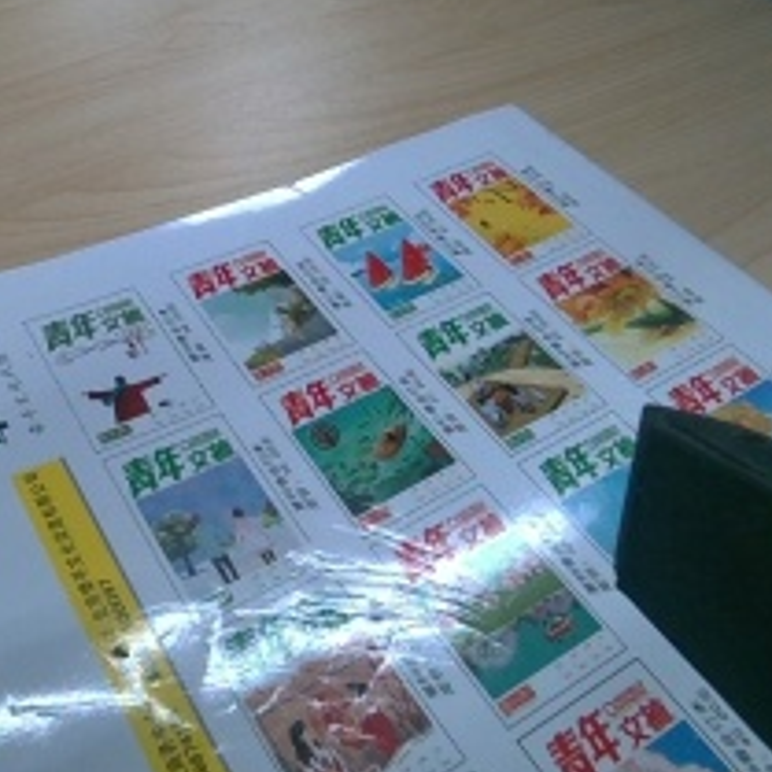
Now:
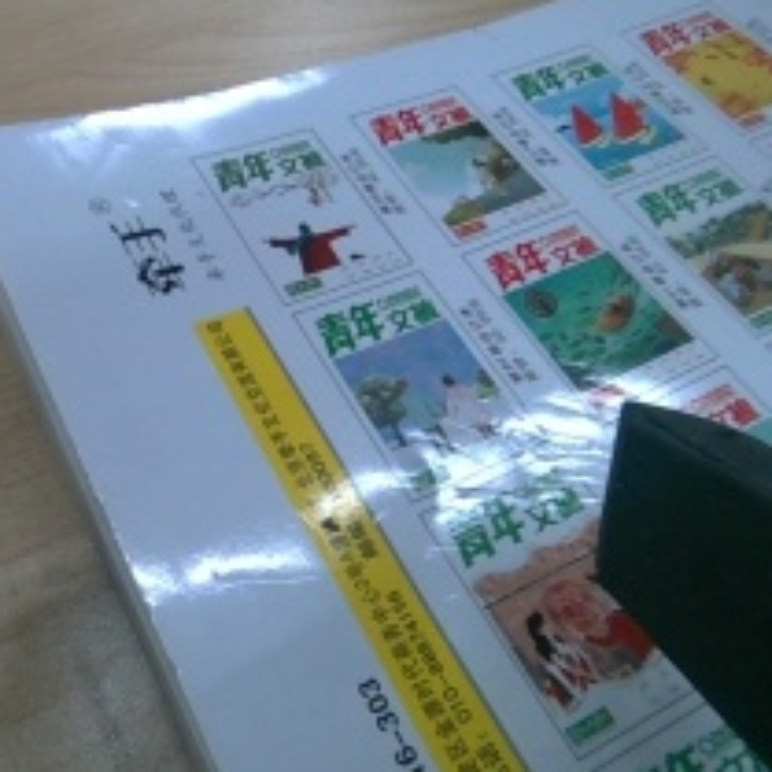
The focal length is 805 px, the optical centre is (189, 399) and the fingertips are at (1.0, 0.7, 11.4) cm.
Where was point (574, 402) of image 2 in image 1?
[348, 525]
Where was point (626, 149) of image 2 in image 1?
[410, 290]
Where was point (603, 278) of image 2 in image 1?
[382, 410]
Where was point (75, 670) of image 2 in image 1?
out of view
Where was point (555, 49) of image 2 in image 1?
[357, 201]
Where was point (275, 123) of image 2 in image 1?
[103, 284]
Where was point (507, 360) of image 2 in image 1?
[292, 490]
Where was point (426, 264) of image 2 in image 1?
[227, 406]
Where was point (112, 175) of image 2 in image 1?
out of view
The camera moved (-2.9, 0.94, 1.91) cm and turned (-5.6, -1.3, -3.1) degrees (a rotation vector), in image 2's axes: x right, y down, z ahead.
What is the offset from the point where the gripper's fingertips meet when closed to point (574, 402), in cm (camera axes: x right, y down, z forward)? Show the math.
In image 1: (348, 525)
Lens distortion: small
Without the rotation = (348, 525) rotated by (5.6, 1.3, 3.1) degrees = (360, 455)
Disparity in x = 360 - 574 = -214 px
Pixels from centre = 360 - 189 = 171 px
Depth = (focal length * move right - pixels from centre * move ahead) / disparity = (805 * (-2.9) - 171 * 1.91) / (-214) = (-2334.5 - 326.61) / (-214) = -2661.11 / (-214) = 12.4 cm
Right of the camera = (x - centre x) * depth / focal length = (574 - 189) * 12.4 / 805 = 5.9 cm
Down from the camera = (y - centre y) * depth / focal length = (402 - 399) * 12.4 / 805 = 0.0 cm
From the fingertips = (right, down, depth) - fingertips = (5.9, 0.0, 12.4) - (1.0, 0.7, 11.4) = (4.9, -0.7, 1.0) cm
Between the fingers? no
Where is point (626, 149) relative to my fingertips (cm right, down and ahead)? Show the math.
In image 1: (410, 290)
Lens distortion: small
Without the rotation = (410, 290) rotated by (5.6, 1.3, 3.1) degrees = (442, 221)
Disparity in x = 442 - 626 = -184 px
Pixels from centre = 442 - 189 = 253 px
Depth = (focal length * move right - pixels from centre * move ahead) / disparity = (805 * (-2.9) - 253 * 1.91) / (-184) = (-2334.5 - 483.23) / (-184) = -2817.73 / (-184) = 15.3 cm
Right of the camera = (x - centre x) * depth / focal length = (626 - 189) * 15.3 / 805 = 8.3 cm
Down from the camera = (y - centre y) * depth / focal length = (149 - 399) * 15.3 / 805 = -4.8 cm
From the fingertips = (right, down, depth) - fingertips = (8.3, -4.8, 15.3) - (1.0, 0.7, 11.4) = (7.3, -5.5, 3.9) cm
Between the fingers? no
